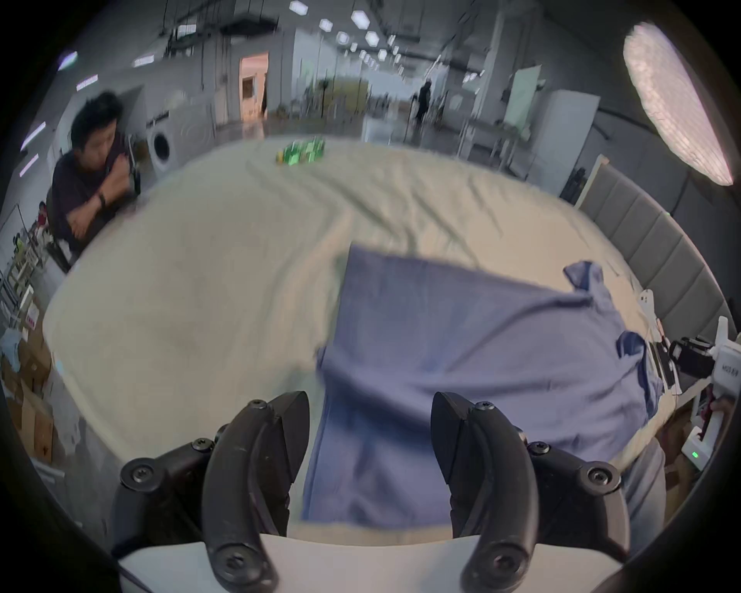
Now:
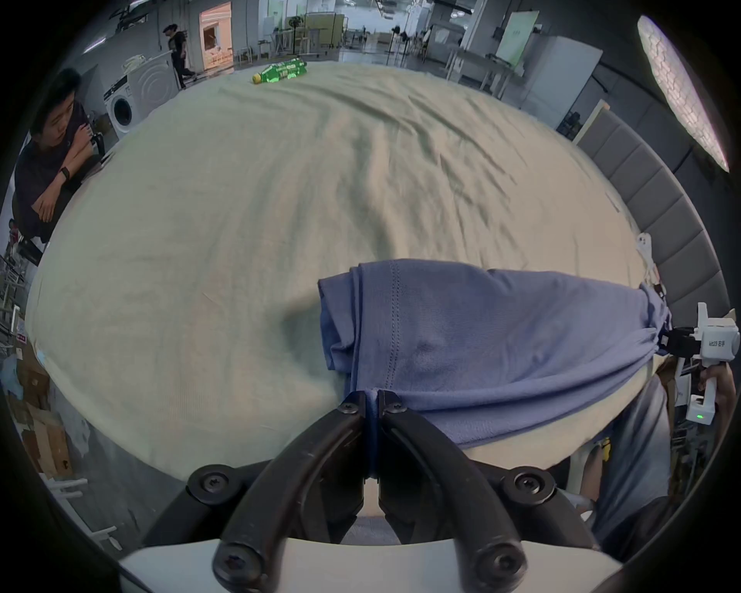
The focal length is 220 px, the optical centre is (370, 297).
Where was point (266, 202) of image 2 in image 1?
[271, 309]
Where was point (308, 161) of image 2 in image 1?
[308, 271]
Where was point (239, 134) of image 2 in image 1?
[257, 227]
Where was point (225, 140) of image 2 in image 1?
[244, 231]
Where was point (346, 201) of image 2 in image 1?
[333, 317]
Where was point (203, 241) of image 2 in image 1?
[221, 333]
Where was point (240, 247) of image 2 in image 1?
[249, 347]
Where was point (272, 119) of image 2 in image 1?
[285, 215]
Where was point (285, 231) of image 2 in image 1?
[283, 339]
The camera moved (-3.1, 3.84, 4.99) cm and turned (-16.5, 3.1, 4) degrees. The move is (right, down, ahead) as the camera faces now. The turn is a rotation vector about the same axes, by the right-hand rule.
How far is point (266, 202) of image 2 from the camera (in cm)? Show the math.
In image 1: (271, 309)
Lens distortion: too large to triangulate
Depth ~ 16.0 cm
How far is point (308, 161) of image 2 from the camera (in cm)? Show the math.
In image 1: (308, 271)
Lens distortion: too large to triangulate
Depth ~ 18.6 cm
